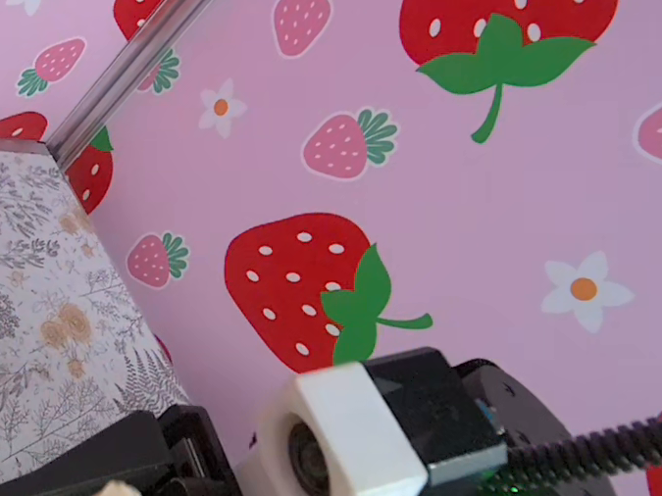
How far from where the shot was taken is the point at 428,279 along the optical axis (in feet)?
2.383

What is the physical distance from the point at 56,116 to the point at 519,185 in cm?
53.2

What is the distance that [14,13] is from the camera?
0.611 m

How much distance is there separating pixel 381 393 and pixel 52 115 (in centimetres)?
75.4

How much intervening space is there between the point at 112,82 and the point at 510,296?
50.0 centimetres

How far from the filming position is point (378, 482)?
15.7 centimetres

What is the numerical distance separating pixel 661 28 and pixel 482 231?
0.201m

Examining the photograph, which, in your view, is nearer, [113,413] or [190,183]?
[113,413]

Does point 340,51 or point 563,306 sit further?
point 340,51

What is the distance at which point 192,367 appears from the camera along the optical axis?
0.817 m

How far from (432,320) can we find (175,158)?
339 mm

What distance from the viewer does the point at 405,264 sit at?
732 mm

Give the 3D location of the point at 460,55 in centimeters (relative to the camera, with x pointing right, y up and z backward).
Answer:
(11.1, 17.2, -70.6)

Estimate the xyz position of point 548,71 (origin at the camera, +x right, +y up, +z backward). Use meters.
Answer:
(0.176, 0.147, -0.684)

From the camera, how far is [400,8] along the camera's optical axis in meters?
0.721

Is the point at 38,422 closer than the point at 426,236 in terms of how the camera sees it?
Yes

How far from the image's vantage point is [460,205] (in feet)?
2.339

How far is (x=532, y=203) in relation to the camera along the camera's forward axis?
69.4cm

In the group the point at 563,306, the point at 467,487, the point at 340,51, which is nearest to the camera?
the point at 467,487

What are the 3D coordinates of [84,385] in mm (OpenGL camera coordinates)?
(-235, -129, -612)

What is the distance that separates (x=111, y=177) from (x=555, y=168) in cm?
49.7

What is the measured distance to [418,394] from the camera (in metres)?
0.174

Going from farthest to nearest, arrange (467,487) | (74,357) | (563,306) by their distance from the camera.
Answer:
(563,306), (74,357), (467,487)
